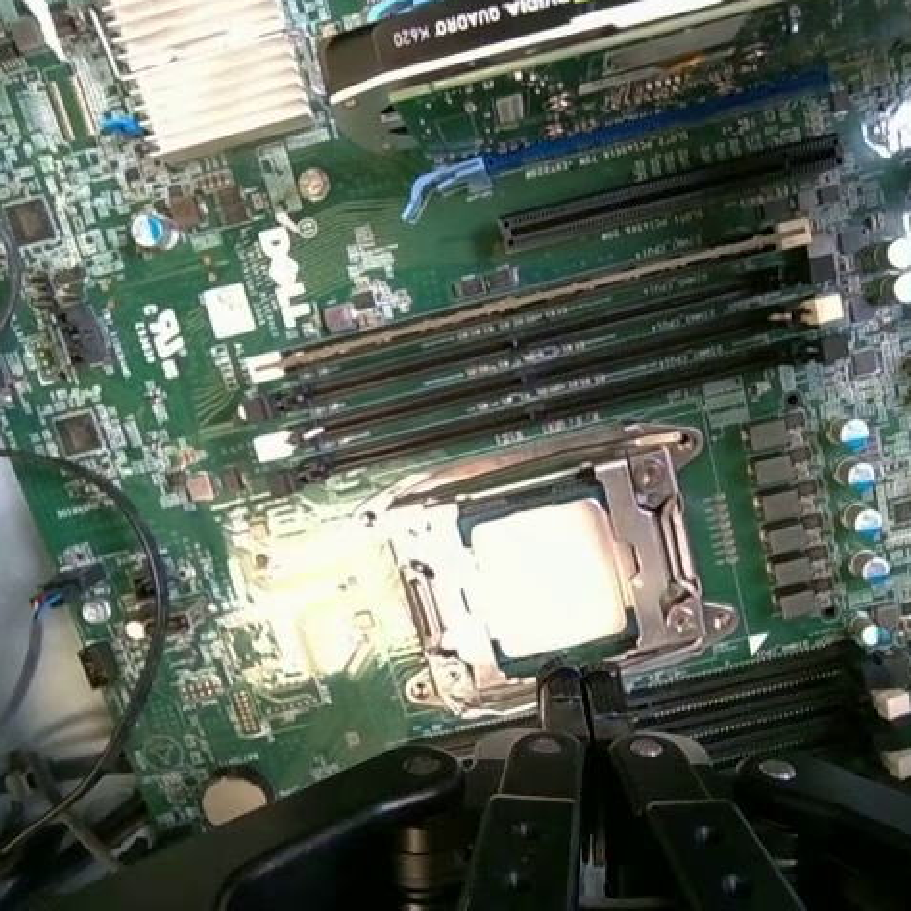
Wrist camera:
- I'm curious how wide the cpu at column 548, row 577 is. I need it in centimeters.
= 3.9
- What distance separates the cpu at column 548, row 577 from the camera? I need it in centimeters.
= 21.6
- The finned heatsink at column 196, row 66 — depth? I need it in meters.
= 0.186
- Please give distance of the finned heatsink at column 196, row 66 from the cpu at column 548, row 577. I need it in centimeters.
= 16.1
